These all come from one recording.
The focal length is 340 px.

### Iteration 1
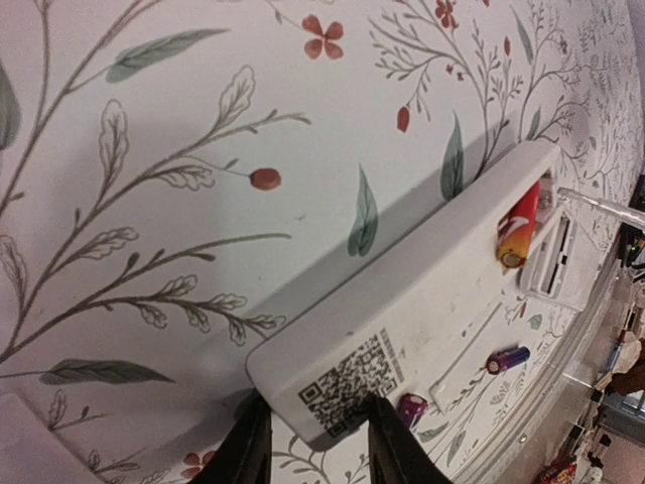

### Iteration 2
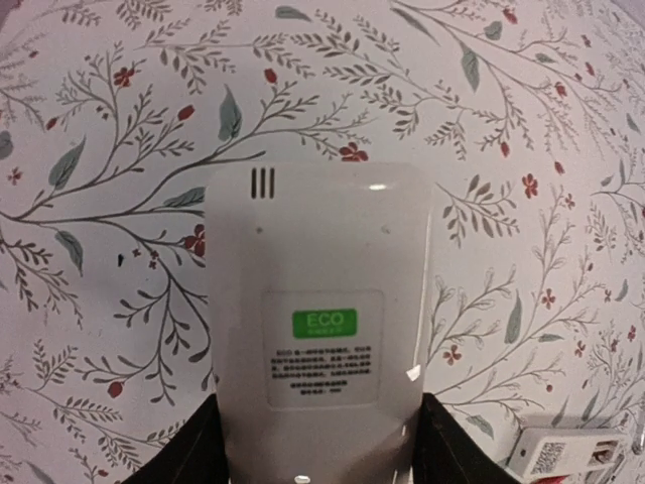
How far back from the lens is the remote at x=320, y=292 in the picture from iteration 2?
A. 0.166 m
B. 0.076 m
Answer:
B
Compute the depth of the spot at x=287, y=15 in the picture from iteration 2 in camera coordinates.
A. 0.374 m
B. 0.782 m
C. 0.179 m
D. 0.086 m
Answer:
C
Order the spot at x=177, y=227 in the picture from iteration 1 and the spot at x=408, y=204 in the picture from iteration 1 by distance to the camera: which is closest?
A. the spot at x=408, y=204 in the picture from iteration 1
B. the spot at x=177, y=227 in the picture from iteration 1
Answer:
B
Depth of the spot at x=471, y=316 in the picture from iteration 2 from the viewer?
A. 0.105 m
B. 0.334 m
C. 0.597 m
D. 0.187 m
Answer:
D
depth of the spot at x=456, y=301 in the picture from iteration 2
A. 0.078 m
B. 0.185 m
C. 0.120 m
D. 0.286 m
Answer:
B
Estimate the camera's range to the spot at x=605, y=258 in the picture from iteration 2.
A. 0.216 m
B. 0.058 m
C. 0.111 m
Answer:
A
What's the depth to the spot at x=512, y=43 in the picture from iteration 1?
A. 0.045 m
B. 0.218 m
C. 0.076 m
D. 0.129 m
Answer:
D
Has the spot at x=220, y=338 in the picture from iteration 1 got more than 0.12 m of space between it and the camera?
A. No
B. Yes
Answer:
A
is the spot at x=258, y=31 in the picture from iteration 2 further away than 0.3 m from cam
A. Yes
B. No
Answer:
B
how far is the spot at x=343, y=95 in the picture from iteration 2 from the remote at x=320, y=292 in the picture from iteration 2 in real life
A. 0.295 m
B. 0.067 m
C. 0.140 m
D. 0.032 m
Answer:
C
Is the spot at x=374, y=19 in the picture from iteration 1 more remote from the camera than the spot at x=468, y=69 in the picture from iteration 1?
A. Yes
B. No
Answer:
B
